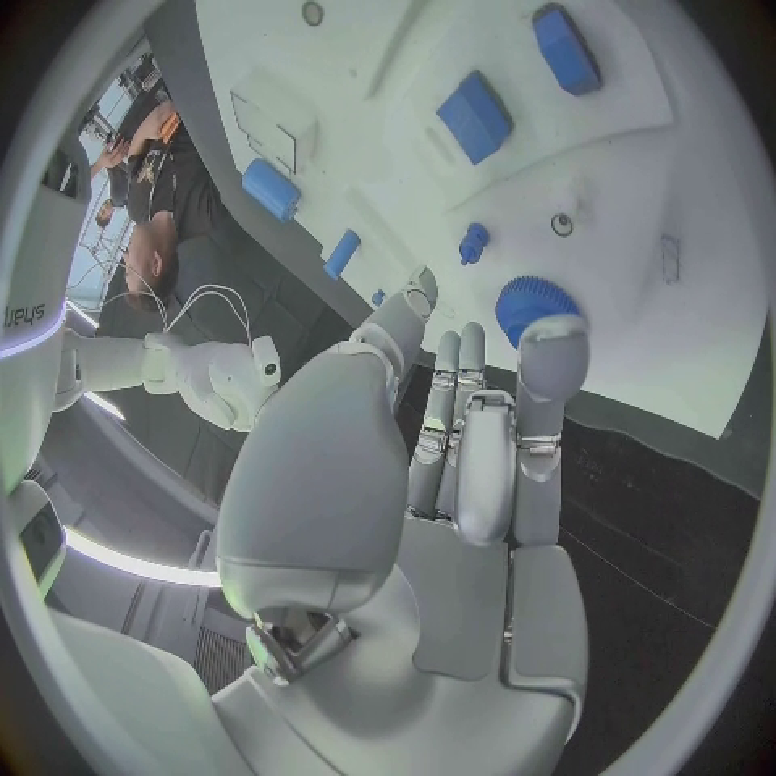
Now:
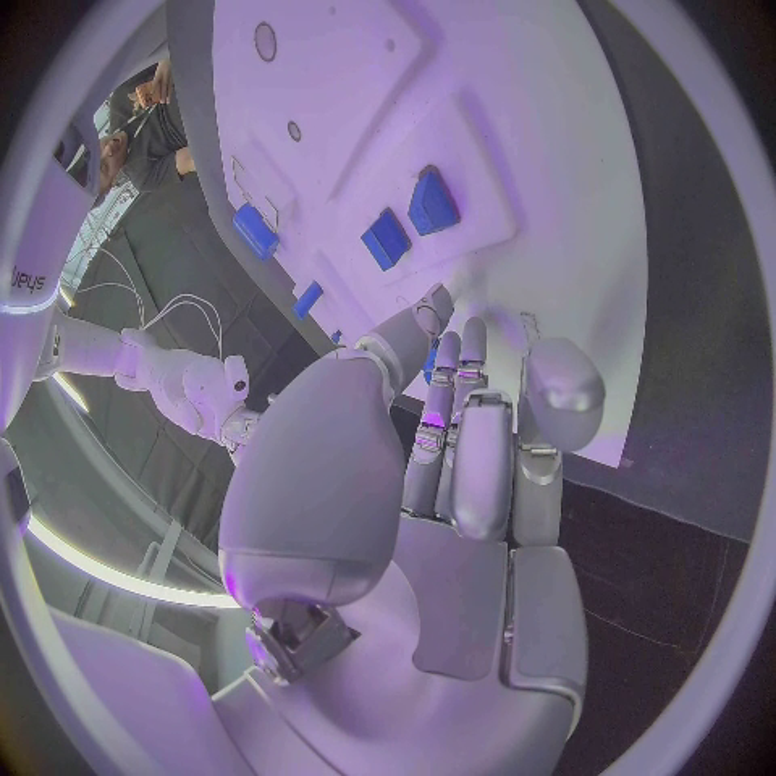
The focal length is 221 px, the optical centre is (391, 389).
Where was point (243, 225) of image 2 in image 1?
[255, 185]
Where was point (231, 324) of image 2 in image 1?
[260, 309]
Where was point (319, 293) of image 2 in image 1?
[355, 244]
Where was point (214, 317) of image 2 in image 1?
[238, 303]
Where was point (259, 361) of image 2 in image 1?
[292, 342]
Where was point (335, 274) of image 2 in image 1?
[377, 211]
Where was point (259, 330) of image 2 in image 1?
[288, 311]
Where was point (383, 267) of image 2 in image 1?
[476, 158]
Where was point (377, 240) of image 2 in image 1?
[468, 111]
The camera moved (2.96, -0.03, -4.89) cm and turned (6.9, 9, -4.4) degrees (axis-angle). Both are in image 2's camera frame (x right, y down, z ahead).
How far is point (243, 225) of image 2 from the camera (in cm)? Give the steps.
Same point in image 1: (255, 185)
Lens distortion: too large to triangulate
Depth by eye ≈ 21.8 cm
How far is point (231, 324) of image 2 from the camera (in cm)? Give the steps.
Same point in image 1: (260, 309)
Lens distortion: too large to triangulate
Depth by eye ≈ 115.1 cm
